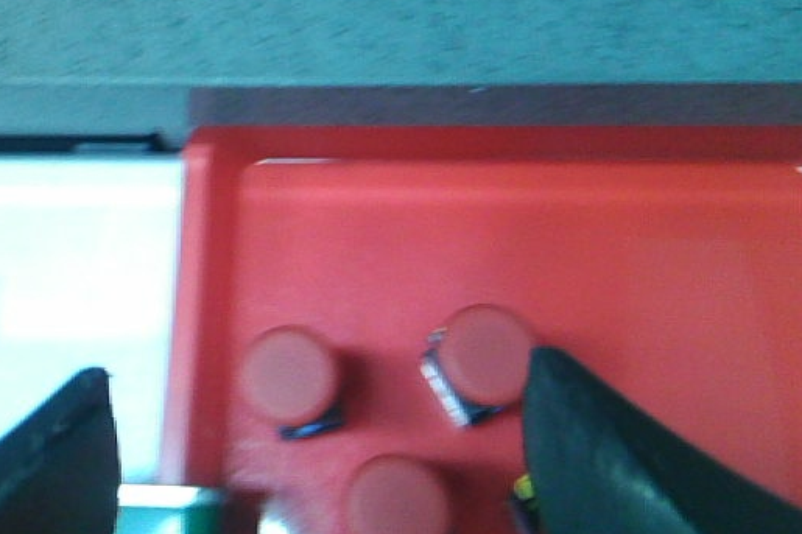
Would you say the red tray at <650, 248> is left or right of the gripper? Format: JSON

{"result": "right"}

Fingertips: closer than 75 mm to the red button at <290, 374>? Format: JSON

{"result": false}

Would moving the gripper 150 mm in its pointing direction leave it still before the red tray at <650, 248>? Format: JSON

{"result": true}

